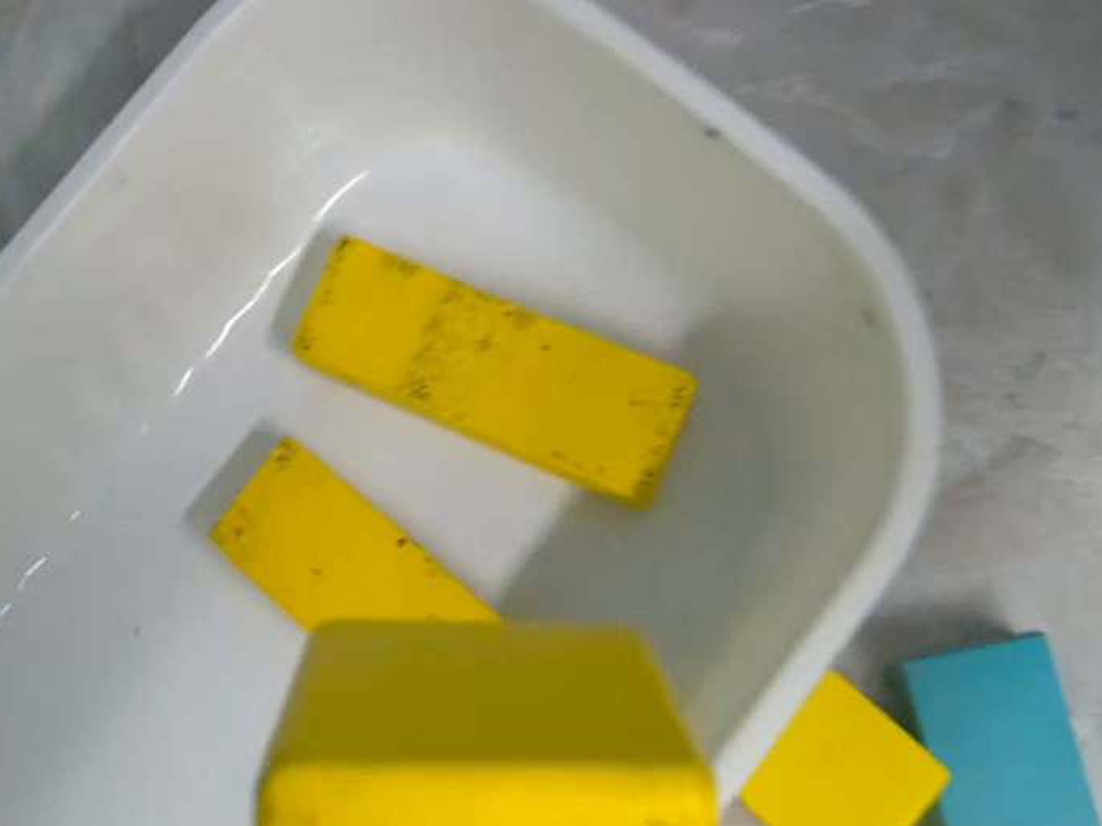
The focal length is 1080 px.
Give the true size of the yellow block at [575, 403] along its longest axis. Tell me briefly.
About 3.5 inches, I think.
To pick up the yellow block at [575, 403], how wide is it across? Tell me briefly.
About 1.2 inches, judging by the image.
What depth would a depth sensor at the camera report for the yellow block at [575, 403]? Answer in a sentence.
It's roughly 9.4 inches from the lens.
